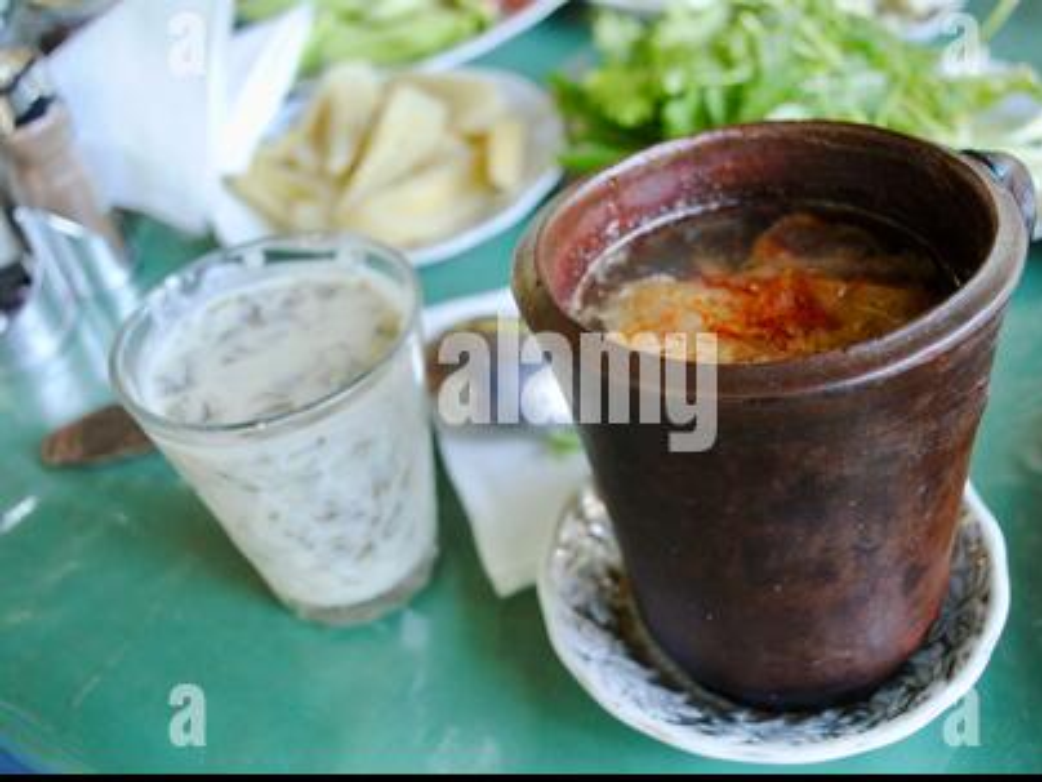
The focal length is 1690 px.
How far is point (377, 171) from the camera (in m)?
0.657
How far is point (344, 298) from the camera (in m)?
0.512
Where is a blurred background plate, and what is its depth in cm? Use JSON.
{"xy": [501, 205], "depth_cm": 65.5}
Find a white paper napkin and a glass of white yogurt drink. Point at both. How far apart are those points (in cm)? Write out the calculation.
White paper napkin: at (504, 473), depth ≈ 52.1 cm
Glass of white yogurt drink: at (297, 411), depth ≈ 45.4 cm
Gap in the image plane ≈ 5.6 cm
Depth gap = 52.1 − 45.4 = 6.7 cm
Straight-line distance = √(gap in the image plane² + depth gap²) = √(5.6² + 6.7²) = 8.7 cm
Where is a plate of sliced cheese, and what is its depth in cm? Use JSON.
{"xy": [401, 161], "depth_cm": 66.8}
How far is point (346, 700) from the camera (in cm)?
47.7
